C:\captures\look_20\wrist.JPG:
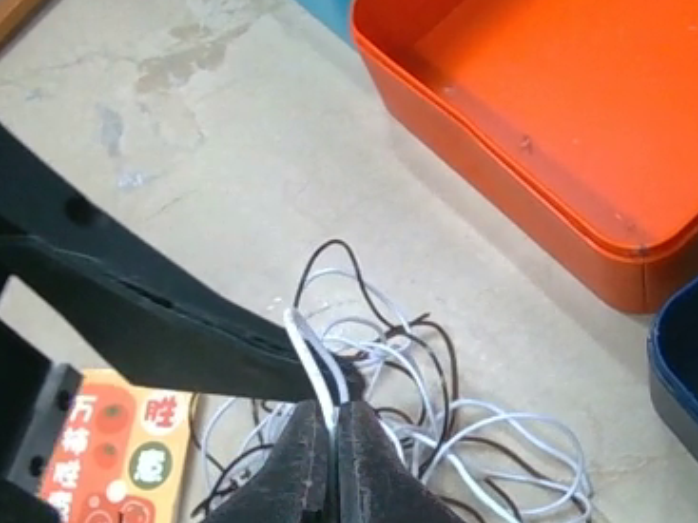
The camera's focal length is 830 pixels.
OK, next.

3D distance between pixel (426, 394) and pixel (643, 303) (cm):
9
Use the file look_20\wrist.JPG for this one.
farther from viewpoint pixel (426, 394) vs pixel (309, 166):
pixel (309, 166)
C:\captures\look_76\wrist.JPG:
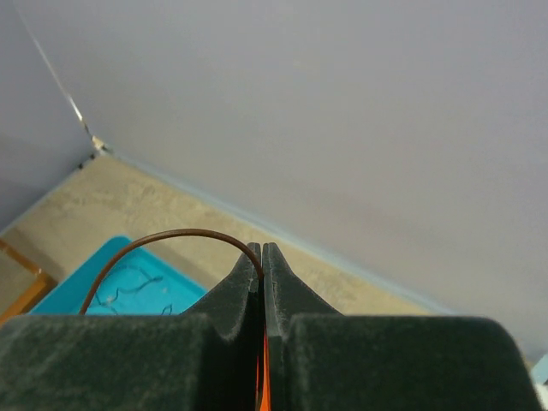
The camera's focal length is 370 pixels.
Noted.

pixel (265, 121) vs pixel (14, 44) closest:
pixel (265, 121)
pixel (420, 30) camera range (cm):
25
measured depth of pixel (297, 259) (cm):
54
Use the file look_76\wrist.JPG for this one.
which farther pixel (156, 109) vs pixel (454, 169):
pixel (156, 109)
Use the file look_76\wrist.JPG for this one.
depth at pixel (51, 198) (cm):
64
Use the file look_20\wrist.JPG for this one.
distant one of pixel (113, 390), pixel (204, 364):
pixel (113, 390)
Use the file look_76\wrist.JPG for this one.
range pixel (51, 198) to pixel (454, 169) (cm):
63
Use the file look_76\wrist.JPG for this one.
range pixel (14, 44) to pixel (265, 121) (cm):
44
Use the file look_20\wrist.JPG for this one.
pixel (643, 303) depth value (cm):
32
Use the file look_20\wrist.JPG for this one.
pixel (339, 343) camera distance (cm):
37
